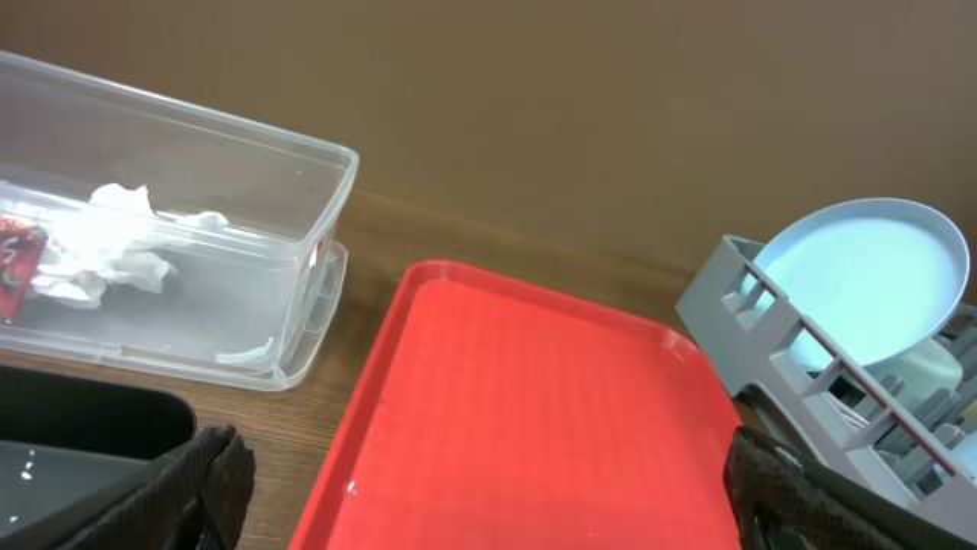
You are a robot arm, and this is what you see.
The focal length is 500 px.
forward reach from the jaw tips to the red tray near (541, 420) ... 20.3 cm
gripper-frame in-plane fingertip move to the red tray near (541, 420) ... right 3.6 cm, then down 17.8 cm
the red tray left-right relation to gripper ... right
